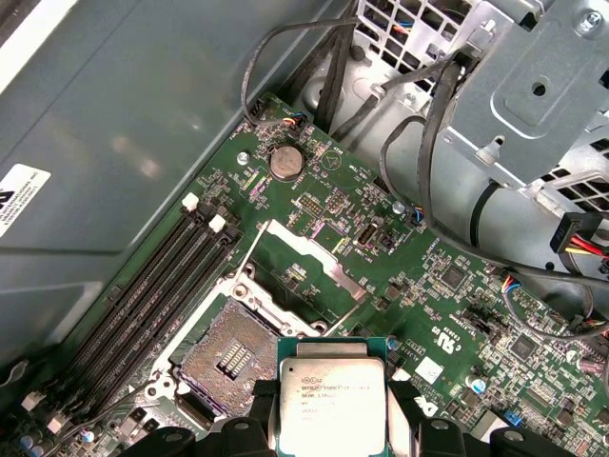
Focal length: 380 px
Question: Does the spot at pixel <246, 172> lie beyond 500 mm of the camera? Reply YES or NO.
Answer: NO

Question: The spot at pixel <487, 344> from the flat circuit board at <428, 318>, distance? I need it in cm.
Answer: 3.8 cm

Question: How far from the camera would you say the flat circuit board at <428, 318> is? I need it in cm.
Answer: 22.6 cm

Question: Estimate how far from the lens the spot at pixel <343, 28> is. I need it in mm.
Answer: 238 mm

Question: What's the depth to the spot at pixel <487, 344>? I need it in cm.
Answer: 22.4 cm

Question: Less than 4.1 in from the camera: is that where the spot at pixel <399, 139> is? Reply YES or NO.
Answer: NO

